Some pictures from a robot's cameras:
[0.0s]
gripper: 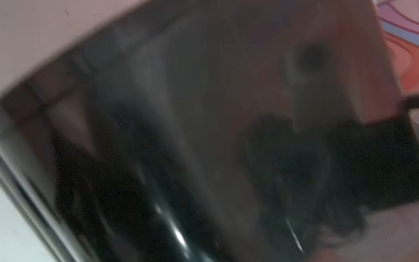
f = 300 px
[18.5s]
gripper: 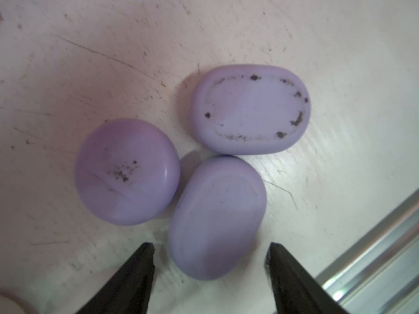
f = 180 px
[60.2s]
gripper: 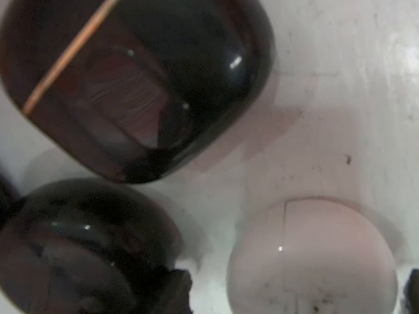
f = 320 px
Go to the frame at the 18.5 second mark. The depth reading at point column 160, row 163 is 8 cm.
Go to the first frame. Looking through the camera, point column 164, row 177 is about 8 cm away.
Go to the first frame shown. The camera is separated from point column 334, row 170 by 14 cm.
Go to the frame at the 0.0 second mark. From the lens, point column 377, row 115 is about 17 cm away.
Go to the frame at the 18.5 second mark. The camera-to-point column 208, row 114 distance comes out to 8 cm.
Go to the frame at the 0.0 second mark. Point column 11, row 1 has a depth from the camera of 21 cm.
